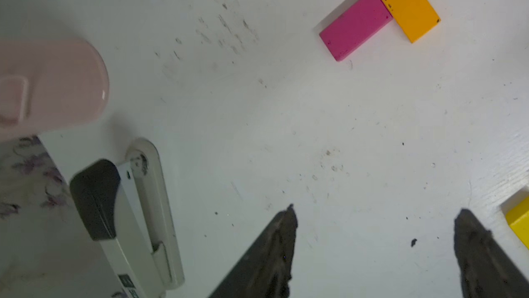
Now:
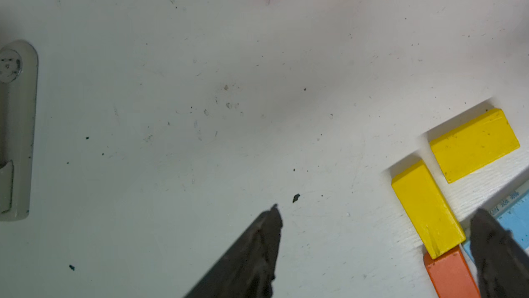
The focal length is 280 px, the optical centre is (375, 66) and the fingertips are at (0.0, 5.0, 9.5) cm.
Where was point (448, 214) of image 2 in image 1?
out of view
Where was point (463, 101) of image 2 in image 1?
out of view
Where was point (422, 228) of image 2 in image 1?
out of view
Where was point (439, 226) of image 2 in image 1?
out of view
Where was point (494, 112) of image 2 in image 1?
out of view
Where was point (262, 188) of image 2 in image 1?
[380, 238]
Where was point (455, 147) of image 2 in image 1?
out of view
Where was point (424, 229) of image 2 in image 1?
out of view
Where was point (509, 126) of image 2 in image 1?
out of view
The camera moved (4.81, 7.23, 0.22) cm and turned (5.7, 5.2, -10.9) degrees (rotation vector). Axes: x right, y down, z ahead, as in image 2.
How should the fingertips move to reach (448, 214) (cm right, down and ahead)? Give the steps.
Match in image 1: out of view, so can't triangulate
Depth ≈ 21.3 cm
Right of the camera ≈ 5.5 cm
Down from the camera ≈ 10.6 cm
From the fingertips = (right, down, depth) - fingertips = (5.5, 10.6, 21.3) - (0.0, 5.0, 9.5) = (5.5, 5.6, 11.8) cm
Would the fingertips close on that exact spot? no
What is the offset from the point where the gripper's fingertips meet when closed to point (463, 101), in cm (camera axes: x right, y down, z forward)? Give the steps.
Match in image 1: out of view, so can't triangulate
Depth ≈ 22.8 cm
Right of the camera ≈ 7.2 cm
Down from the camera ≈ 2.7 cm
From the fingertips = (right, down, depth) - fingertips = (7.2, 2.7, 22.8) - (0.0, 5.0, 9.5) = (7.2, -2.3, 13.3) cm
Would the fingertips close on that exact spot? no
